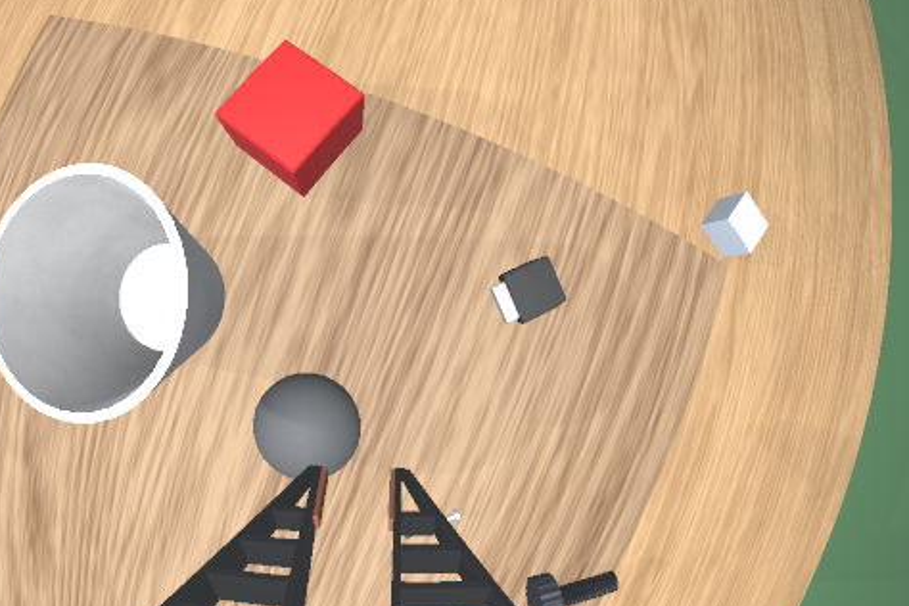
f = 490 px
The separation between the fingertips and the bolt @ (553, 599) measures 5.8 inches.
Using the gripper's own axes, the move from the fingertips to the cup @ (94, 294) is 4.5 inches to the left, 0.4 inches up and 3.0 inches forward.
To be in line with the plug @ (528, 290), the fingertips should slide 2.5 inches to the right.
From the viewpoint of this photo, the cube @ (735, 225) is 7.9 inches away.
